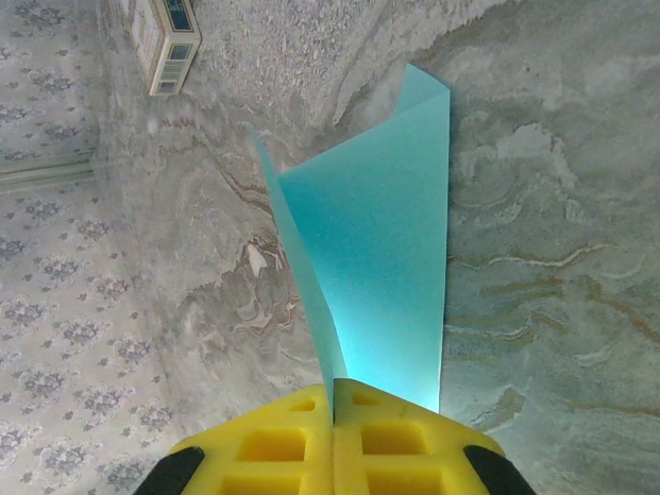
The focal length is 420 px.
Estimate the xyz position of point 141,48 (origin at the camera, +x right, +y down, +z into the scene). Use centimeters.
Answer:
(-10.9, -11.6, 23.8)

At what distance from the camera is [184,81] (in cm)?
24.8

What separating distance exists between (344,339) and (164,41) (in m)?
0.171

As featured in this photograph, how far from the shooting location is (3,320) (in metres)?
0.627

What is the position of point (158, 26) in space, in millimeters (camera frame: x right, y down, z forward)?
(-86, -112, 206)

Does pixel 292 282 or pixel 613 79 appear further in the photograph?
pixel 292 282

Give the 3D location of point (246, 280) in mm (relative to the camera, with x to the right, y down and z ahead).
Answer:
(-51, 20, 251)

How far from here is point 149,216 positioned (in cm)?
43.8

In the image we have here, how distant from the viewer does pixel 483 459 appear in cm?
6.0

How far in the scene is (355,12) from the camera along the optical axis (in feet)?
0.394

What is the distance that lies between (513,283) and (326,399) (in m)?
0.054

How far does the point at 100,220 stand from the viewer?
745 mm

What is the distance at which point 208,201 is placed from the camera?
26.9 cm

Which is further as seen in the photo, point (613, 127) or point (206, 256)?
point (206, 256)

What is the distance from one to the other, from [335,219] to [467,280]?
5.7cm

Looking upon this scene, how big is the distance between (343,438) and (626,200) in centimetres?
6.7

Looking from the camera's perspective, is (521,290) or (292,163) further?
(292,163)

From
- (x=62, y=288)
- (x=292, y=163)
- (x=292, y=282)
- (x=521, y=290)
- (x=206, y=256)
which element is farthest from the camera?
(x=62, y=288)

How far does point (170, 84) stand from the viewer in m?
0.244

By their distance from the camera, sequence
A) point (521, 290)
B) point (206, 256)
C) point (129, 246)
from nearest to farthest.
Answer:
point (521, 290)
point (206, 256)
point (129, 246)

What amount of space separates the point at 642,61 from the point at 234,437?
9.3 centimetres

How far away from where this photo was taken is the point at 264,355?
0.261 m

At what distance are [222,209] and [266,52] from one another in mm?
111
